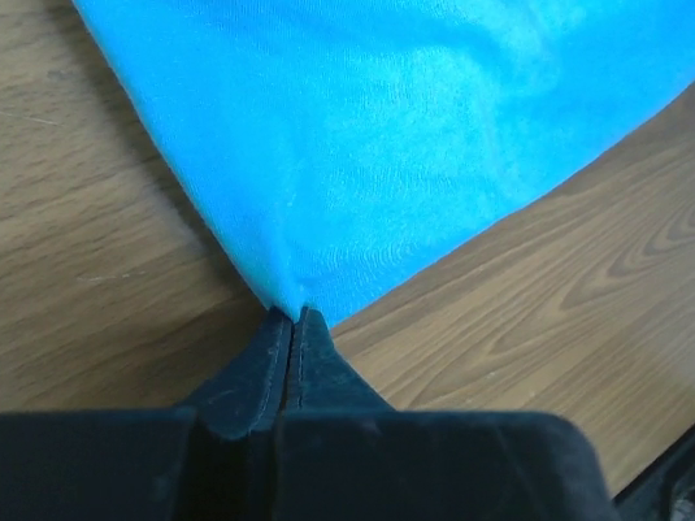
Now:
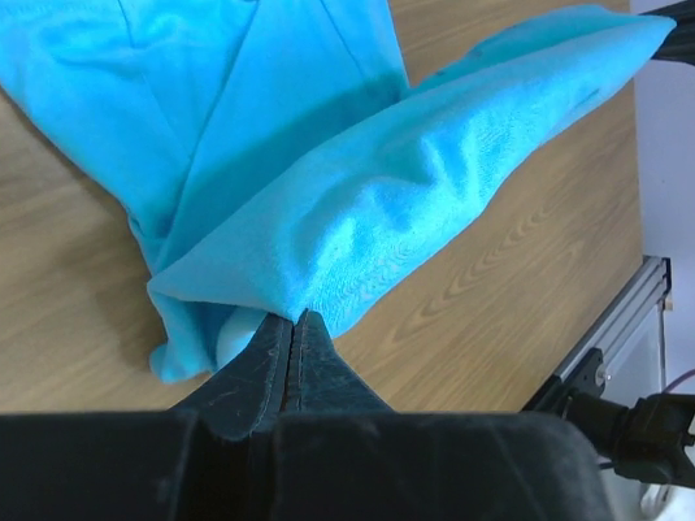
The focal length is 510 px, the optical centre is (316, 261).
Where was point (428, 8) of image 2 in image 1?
out of view
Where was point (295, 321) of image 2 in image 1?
on the gripper
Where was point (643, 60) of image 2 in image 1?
moved
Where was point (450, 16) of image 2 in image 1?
out of view
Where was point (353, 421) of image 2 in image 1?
on the gripper
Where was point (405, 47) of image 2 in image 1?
out of view
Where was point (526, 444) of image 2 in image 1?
on the gripper
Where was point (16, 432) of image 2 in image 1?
on the gripper
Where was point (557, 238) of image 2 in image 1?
out of view
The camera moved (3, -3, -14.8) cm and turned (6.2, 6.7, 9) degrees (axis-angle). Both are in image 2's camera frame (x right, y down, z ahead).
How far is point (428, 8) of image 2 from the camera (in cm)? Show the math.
Same point in image 1: out of view, so can't triangulate
Depth by eye: about 37.2 cm
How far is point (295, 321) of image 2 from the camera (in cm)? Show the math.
Same point in image 1: it moves with the camera, so can't triangulate
Depth by eye: about 12.9 cm
